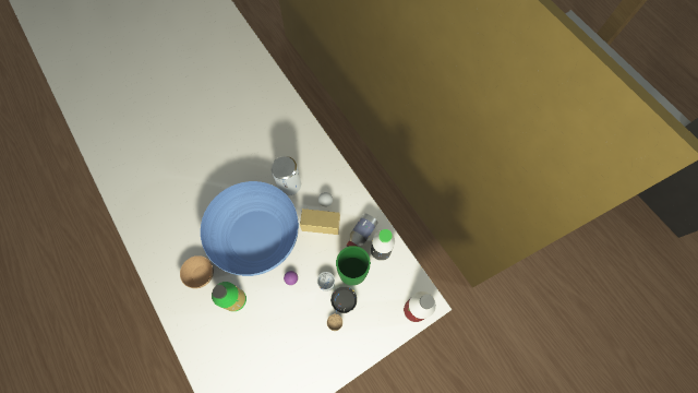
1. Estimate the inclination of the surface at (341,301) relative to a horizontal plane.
1 degree
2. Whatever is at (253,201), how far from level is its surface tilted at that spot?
41 degrees
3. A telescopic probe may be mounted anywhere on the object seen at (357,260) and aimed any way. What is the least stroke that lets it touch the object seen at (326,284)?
0.5 in
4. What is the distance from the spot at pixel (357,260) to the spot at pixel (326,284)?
3.9 in
